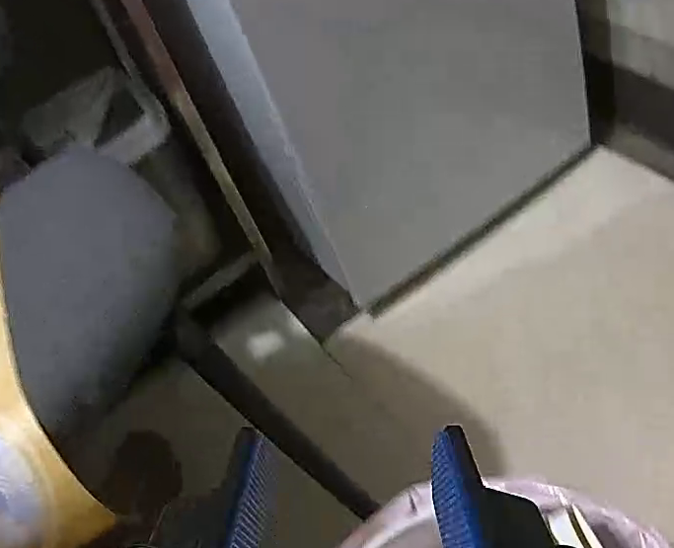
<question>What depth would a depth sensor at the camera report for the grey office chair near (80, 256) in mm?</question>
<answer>approximately 351 millimetres</answer>
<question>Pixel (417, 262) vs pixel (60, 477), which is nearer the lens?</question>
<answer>pixel (60, 477)</answer>
